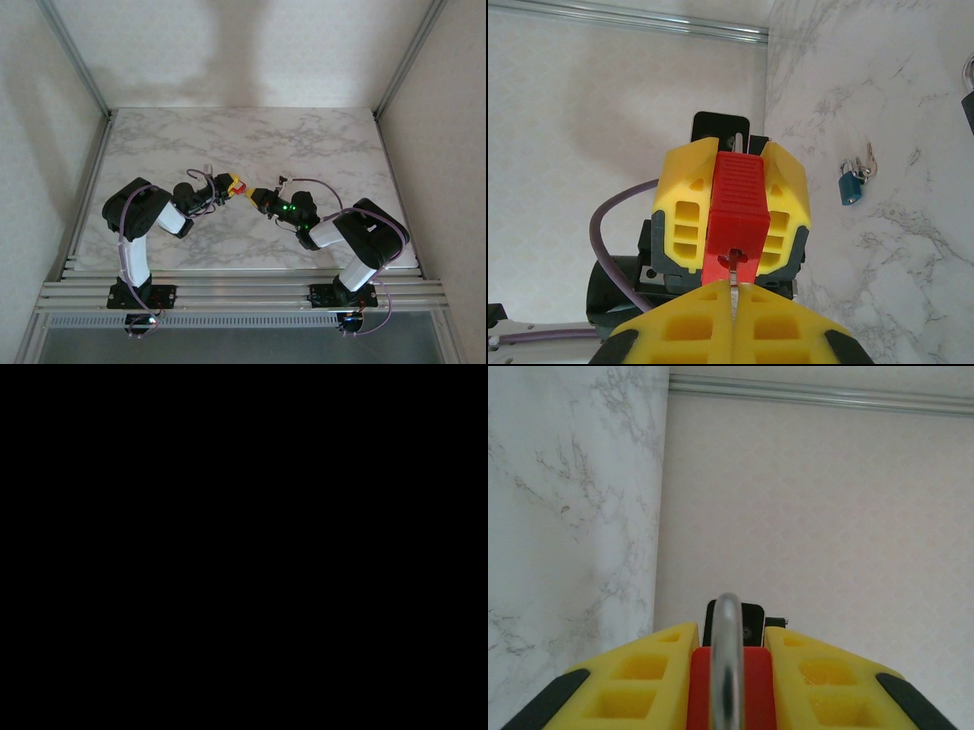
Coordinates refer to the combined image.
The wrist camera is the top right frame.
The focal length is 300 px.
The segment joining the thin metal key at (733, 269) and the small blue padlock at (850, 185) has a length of 200 mm.
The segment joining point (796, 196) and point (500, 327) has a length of 327 mm.
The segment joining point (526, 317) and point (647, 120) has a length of 505 mm.
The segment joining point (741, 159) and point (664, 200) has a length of 37 mm.
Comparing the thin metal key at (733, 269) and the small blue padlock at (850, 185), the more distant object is the small blue padlock.
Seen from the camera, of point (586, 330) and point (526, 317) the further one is point (526, 317).
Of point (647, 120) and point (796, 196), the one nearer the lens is point (796, 196).
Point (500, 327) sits 287 mm from the camera.
